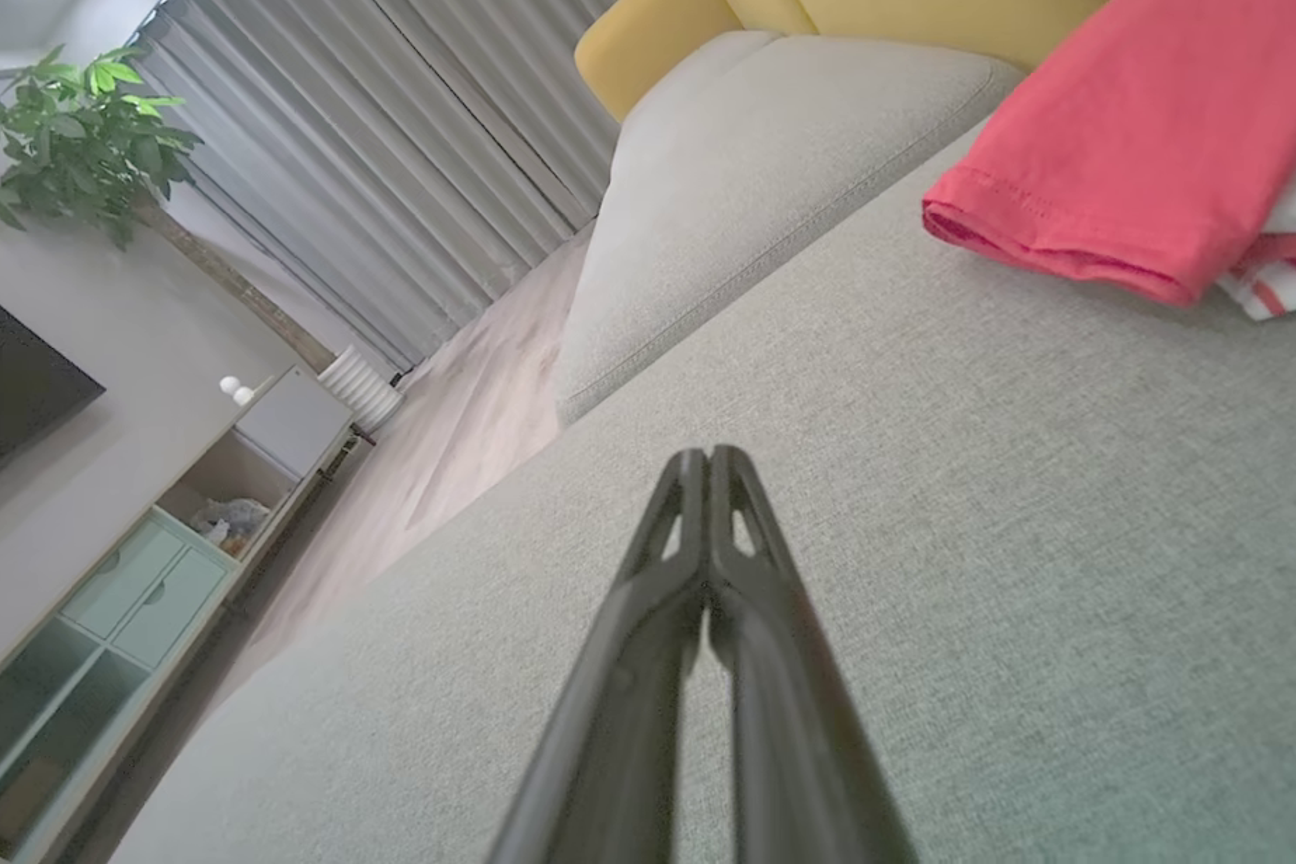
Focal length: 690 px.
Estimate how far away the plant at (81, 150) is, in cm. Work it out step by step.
Actual span: about 71.1 cm
Opposite edges: (7, 223), (137, 96)
Apparent span = sqrt((137 - 7)^2 + (223 - 96)^2) = 182 px
Distance from the camera = focal length * actual span / apparent span = 690 * 71.1 / 182 = 269.6 cm
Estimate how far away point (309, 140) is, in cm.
346.1
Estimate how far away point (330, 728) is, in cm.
36.7
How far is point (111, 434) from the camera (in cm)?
244.0
